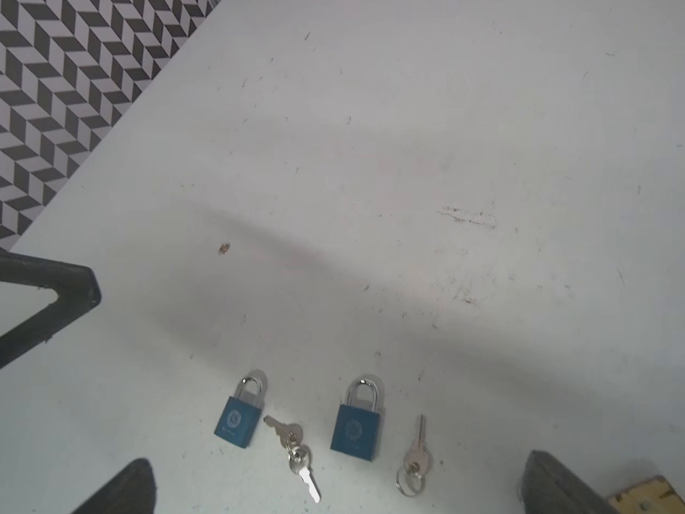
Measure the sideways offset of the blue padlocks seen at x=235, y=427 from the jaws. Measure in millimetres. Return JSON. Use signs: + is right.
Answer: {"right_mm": -59}
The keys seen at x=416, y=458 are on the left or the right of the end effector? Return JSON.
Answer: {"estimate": "right"}
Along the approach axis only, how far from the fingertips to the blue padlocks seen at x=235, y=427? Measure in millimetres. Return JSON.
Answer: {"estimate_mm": 105}
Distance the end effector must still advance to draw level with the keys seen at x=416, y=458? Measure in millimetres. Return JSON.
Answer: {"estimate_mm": 72}
